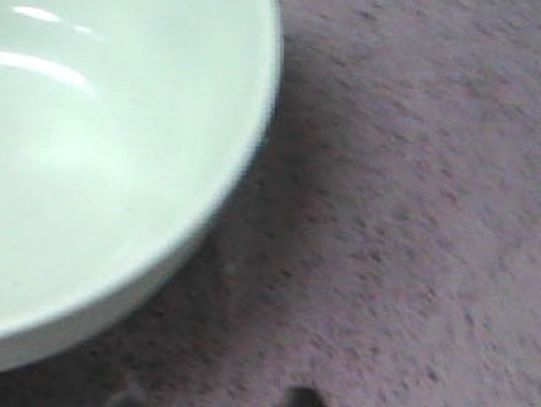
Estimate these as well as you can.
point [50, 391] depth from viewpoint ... 27.9 cm
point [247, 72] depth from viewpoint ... 24.7 cm
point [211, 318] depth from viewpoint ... 30.1 cm
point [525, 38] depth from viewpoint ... 38.8 cm
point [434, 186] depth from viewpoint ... 34.2 cm
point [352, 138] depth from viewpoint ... 35.0 cm
